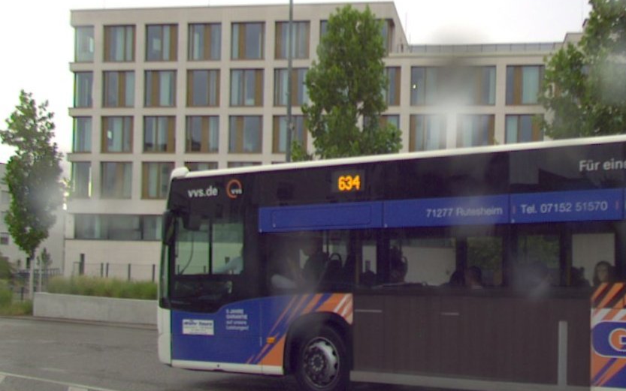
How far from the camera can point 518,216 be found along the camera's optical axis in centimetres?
762

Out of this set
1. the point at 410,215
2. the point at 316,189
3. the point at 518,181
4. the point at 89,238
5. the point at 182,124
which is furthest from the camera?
the point at 89,238

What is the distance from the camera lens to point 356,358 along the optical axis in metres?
8.43

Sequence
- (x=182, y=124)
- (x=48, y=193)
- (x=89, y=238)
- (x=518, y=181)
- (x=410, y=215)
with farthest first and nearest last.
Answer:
(x=89, y=238)
(x=182, y=124)
(x=48, y=193)
(x=410, y=215)
(x=518, y=181)

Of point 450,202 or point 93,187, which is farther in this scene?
point 93,187

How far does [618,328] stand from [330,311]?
321cm

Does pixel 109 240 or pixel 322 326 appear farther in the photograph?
pixel 109 240

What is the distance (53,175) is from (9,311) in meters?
4.72

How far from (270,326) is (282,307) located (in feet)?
0.97

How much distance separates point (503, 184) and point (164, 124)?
5073cm

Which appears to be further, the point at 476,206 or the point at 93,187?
the point at 93,187

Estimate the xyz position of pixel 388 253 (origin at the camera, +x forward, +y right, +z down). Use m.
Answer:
(8.95, 0.92, 0.67)

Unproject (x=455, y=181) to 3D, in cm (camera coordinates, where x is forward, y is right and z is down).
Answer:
(808, 156, -15)

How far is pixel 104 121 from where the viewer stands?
5730 cm

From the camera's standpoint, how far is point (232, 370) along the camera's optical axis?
9317 mm

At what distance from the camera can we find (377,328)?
27.5 ft

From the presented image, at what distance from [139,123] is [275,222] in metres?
49.0

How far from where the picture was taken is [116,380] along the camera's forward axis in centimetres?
1086

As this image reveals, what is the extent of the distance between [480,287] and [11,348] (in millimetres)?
10995

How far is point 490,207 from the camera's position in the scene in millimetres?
7768

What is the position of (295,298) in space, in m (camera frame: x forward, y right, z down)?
(8.88, -0.20, 1.19)

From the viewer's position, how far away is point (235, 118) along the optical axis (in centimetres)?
5480

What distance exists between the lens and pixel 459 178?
26.5 ft
